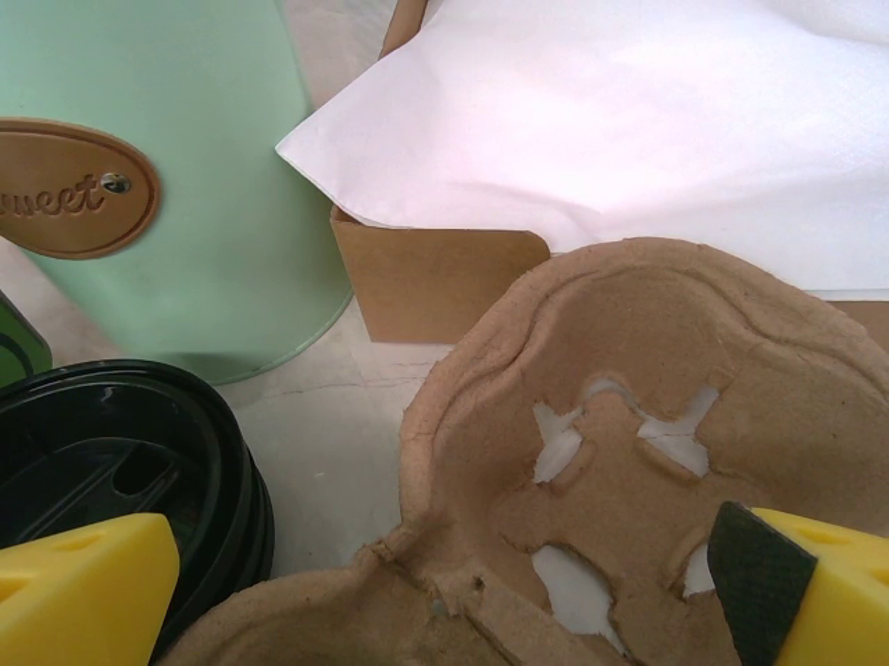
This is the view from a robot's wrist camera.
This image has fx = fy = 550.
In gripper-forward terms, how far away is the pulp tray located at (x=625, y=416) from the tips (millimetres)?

70 millimetres.

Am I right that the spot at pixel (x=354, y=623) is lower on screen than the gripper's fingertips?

Yes.

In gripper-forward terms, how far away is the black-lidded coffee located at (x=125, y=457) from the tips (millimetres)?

53 millimetres.

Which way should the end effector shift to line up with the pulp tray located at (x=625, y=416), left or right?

Right.

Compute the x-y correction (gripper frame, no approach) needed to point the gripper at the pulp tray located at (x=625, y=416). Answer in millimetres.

55 millimetres to the right, 23 millimetres down.

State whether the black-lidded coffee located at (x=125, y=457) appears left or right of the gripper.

Left.

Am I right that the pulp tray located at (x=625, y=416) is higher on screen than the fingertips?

Yes.

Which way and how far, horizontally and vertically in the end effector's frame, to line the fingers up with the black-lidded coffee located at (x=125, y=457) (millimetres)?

90 millimetres to the left, 26 millimetres down.

